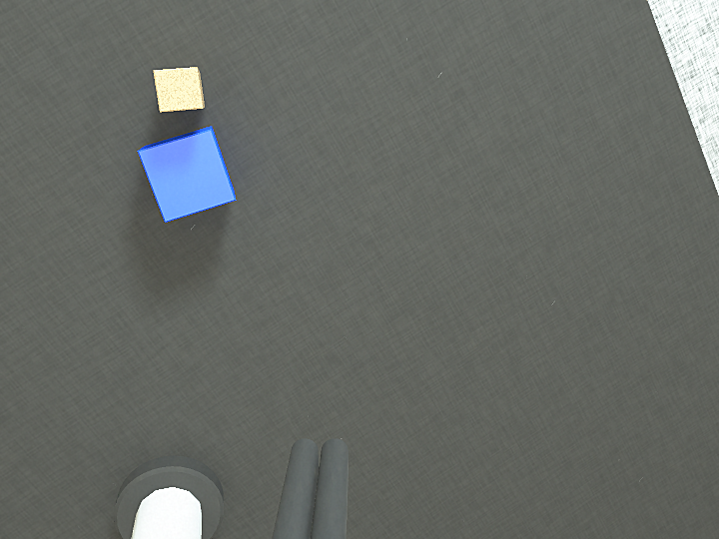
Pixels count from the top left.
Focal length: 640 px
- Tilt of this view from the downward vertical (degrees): 19
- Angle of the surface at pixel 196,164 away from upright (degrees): 90
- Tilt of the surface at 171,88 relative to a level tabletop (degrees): 0
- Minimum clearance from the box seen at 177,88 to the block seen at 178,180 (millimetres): 15
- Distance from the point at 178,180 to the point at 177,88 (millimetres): 67
